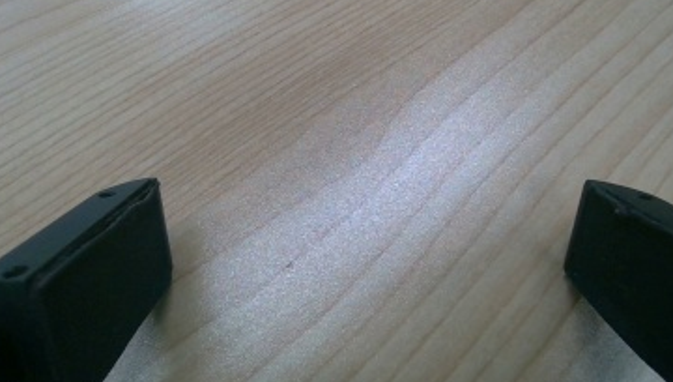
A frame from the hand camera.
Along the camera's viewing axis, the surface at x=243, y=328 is 9.1 cm out.
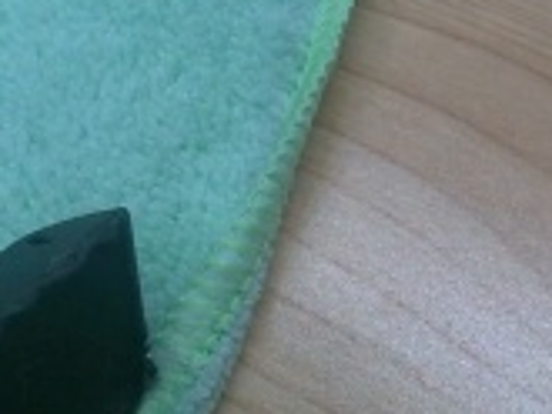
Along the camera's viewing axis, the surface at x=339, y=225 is 10.6 cm out.
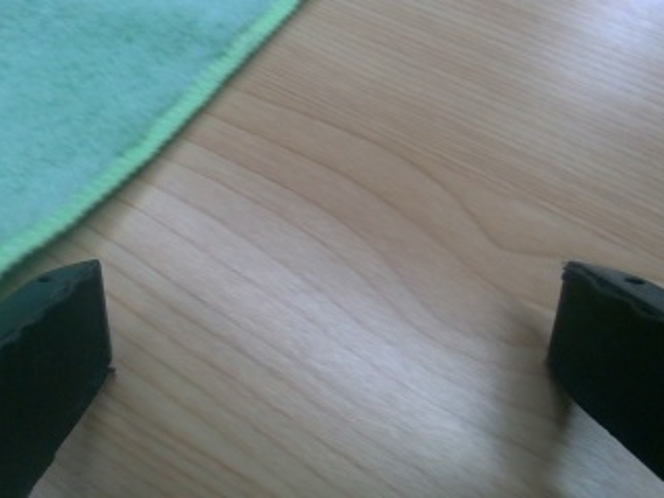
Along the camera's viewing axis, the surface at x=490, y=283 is 10.9 cm out.
